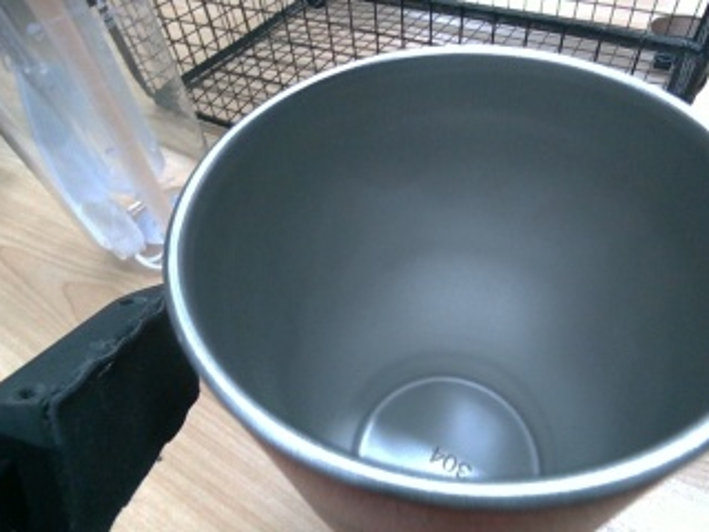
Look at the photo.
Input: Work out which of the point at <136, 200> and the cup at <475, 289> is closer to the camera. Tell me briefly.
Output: Should be the cup at <475, 289>.
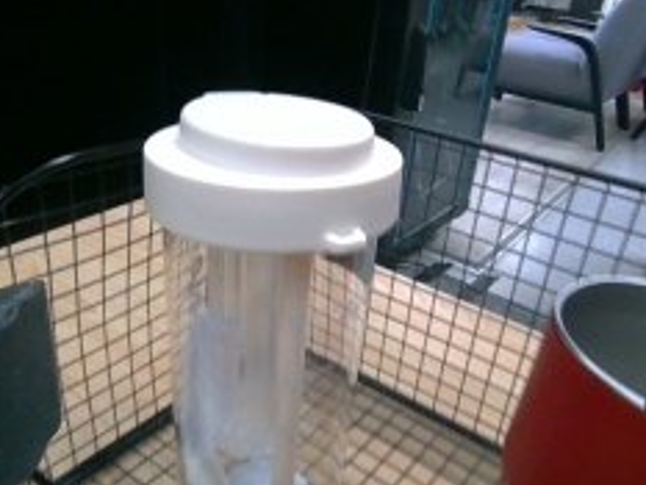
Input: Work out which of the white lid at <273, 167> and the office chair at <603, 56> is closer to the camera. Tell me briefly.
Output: Should be the white lid.
